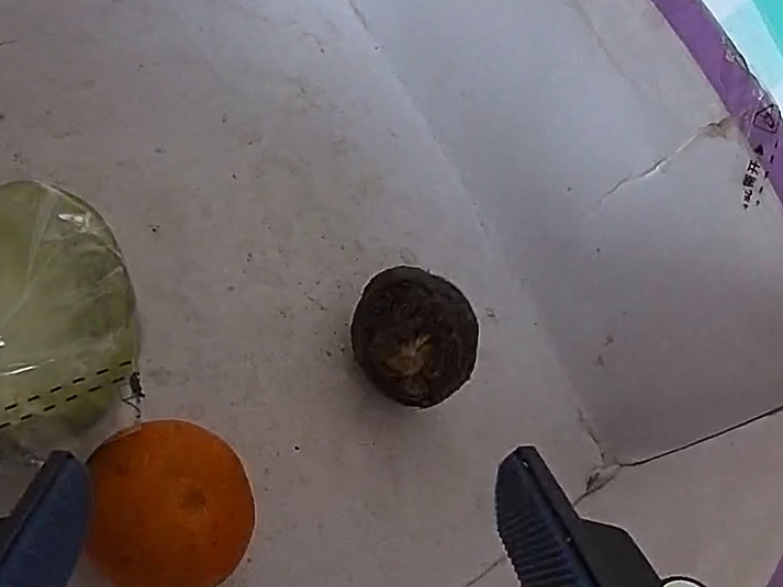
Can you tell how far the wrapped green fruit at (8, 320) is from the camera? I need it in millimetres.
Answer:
131 mm
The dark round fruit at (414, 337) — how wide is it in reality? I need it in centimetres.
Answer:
3.9 cm
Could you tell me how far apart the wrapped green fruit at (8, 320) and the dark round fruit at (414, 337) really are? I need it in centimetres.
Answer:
10.9 cm
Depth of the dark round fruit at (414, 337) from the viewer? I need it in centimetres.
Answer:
18.8 cm
